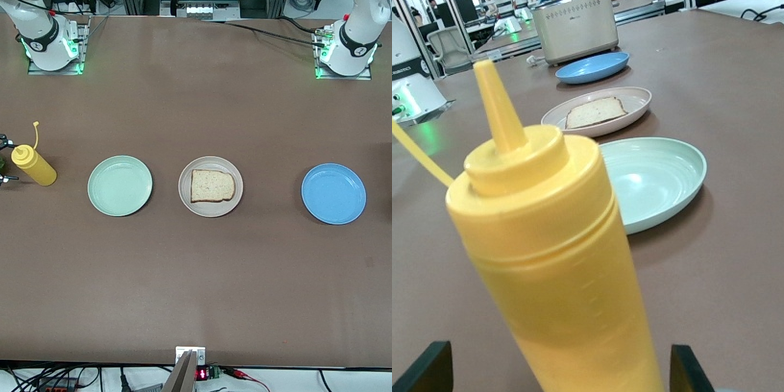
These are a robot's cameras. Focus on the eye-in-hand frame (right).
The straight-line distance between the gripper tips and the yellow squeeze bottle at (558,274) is 5.6cm.
